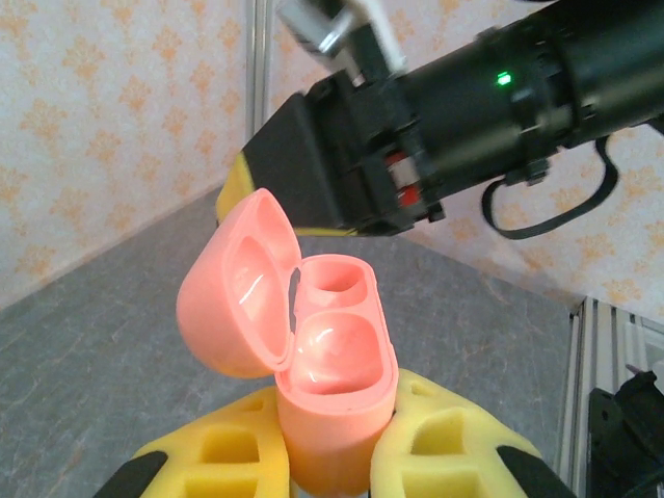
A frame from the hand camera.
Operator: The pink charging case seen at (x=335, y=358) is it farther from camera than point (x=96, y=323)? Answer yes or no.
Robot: No
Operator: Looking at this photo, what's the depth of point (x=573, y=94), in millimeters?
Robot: 146mm
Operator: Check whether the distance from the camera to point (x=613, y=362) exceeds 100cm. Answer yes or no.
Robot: No
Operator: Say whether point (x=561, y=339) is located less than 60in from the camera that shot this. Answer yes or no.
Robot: Yes
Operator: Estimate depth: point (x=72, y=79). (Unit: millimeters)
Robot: 526mm
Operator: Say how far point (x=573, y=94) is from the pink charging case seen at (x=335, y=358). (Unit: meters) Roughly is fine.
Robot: 0.13m
